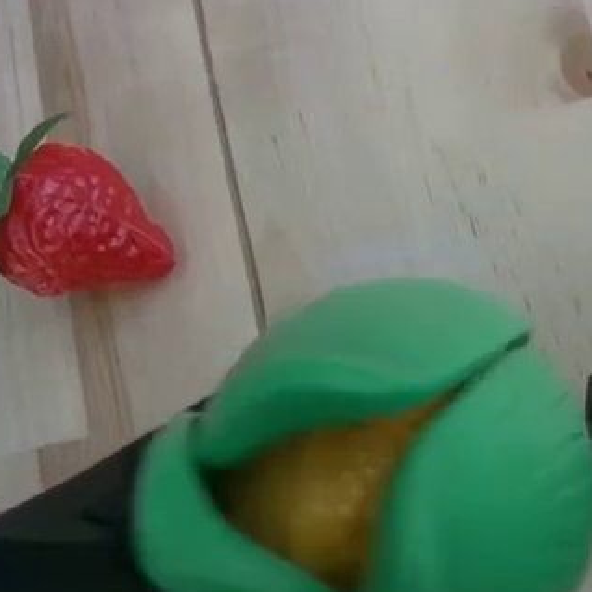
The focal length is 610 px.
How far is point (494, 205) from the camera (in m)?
0.129
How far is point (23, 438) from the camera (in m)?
0.138
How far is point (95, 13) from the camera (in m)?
0.152
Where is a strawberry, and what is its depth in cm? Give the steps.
Location: (69, 236)
Opposite edges: (20, 145), (45, 295)
Span in pixels = sqrt((45 - 20)**2 + (295 - 145)**2) = 152 px
Physical span ~ 3.0 cm
Distance = focal length * physical span / span in pixels = 610 * 3.0 / 152 = 12.0 cm
